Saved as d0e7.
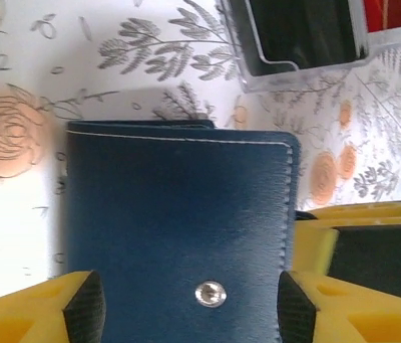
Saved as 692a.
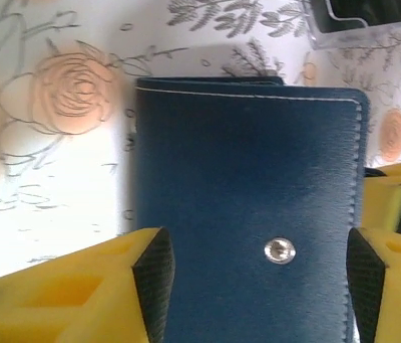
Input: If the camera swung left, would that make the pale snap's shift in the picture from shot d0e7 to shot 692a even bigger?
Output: yes
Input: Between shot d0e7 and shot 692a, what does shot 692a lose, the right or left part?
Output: right
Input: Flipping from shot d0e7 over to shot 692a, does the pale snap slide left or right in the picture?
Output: right
